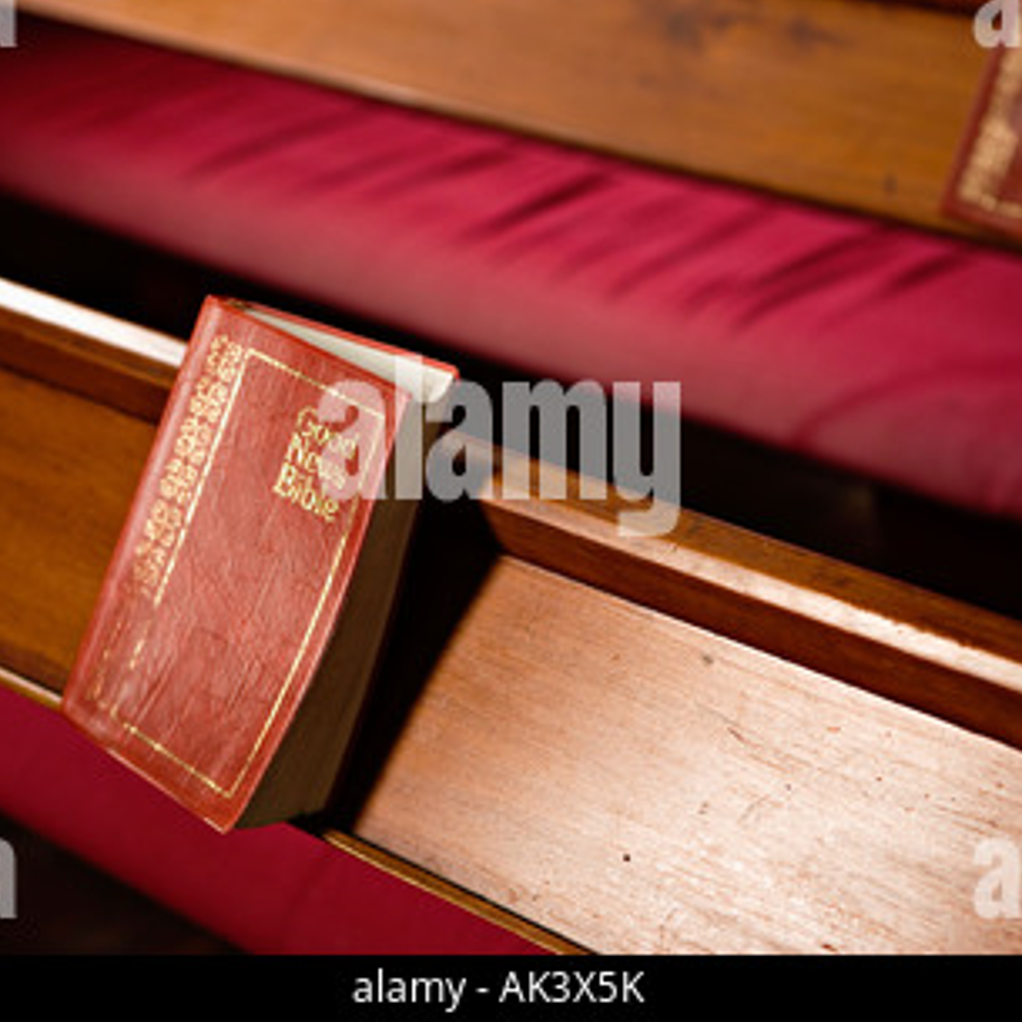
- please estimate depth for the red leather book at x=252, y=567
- 0.589 m.
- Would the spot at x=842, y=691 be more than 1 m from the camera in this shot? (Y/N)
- N.
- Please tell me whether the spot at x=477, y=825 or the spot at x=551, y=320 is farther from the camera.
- The spot at x=551, y=320.
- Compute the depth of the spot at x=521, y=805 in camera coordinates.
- 0.600 m.
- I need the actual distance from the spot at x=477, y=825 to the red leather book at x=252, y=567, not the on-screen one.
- 0.123 m.
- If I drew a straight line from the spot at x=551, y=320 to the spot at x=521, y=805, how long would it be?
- 0.305 m.
